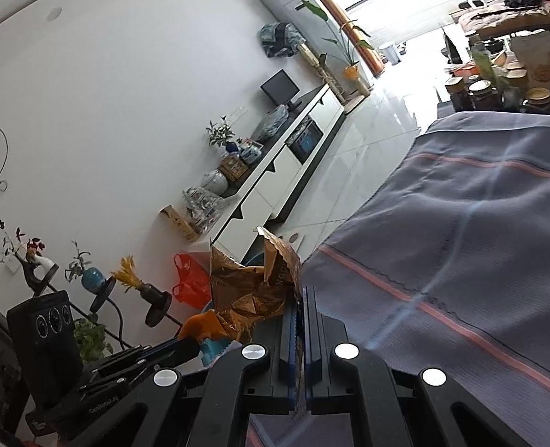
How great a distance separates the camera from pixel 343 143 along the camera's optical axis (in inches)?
90.01

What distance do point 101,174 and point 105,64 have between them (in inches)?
33.31

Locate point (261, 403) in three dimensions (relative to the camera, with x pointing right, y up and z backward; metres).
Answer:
(-0.004, -0.049, -0.066)

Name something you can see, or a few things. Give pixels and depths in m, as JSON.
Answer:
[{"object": "crumpled brown-gold snack wrapper", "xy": [255, 289], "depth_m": 0.134}]

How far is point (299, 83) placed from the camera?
2.749 m

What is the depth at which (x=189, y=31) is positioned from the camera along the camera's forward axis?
1989mm

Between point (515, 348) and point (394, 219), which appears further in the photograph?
point (394, 219)

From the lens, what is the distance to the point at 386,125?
2.028 metres

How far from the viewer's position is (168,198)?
70.16 inches

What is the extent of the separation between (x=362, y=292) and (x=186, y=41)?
2520 mm

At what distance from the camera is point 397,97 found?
2252mm

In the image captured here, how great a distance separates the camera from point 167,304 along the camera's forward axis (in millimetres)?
1484

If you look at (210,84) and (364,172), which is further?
(210,84)

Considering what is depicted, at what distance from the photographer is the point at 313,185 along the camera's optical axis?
2087 millimetres

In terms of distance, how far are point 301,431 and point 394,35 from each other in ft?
15.359

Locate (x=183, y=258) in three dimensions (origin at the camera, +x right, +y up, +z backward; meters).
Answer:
(-0.569, -0.214, -1.689)

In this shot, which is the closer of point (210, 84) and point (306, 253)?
point (306, 253)

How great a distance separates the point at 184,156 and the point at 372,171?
4.187ft
